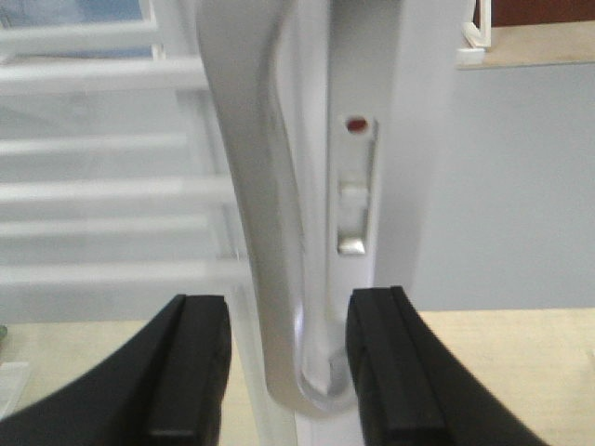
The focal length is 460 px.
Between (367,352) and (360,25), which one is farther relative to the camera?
(360,25)

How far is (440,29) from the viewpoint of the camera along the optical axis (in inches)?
7.15

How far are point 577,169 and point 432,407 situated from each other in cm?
194.5

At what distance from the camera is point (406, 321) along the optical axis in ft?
0.335

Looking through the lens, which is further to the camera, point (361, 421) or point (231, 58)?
point (231, 58)

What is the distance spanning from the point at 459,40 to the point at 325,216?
10.4cm

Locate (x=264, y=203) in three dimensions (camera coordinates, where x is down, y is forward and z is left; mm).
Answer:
(0, 202, 10)

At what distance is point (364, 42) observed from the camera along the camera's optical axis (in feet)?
0.603

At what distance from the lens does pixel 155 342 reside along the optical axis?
0.308ft

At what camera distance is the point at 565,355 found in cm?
109.3

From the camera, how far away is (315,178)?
229mm

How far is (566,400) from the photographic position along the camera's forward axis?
1010 mm

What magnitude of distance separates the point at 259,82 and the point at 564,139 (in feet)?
6.729

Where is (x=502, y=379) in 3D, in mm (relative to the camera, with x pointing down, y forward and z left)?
(401, 1053, -492)

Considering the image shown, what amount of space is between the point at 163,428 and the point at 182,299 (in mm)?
38

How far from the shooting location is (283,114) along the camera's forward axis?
18.6 centimetres

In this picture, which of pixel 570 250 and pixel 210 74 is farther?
pixel 570 250

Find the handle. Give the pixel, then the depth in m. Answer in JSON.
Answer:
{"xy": [246, 187], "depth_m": 0.197}
